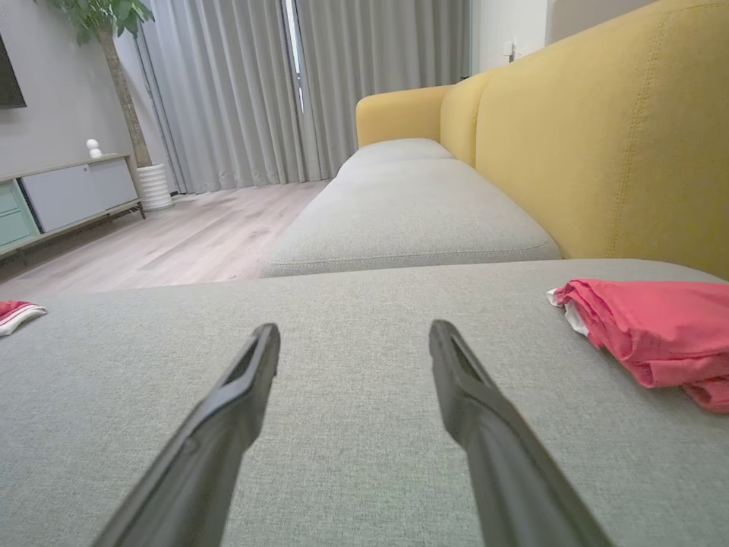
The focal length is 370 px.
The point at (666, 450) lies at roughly 8.0 inches from the camera.
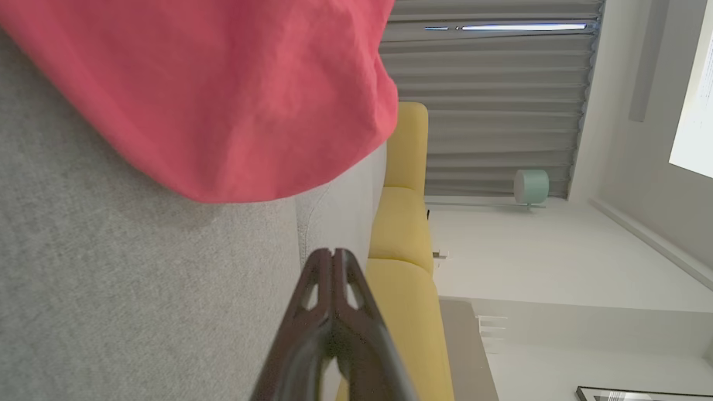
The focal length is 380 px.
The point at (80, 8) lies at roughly 3.8 inches from the camera.
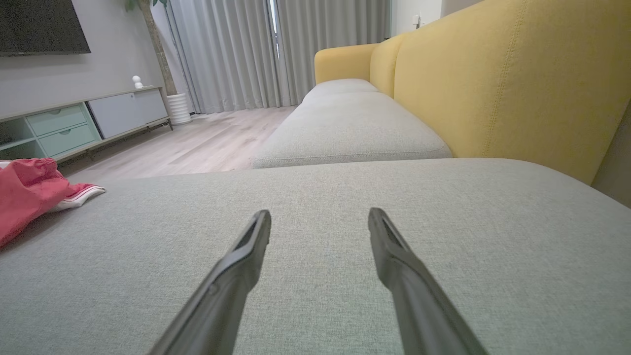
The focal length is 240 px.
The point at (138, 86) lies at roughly 102.0 inches from the camera.
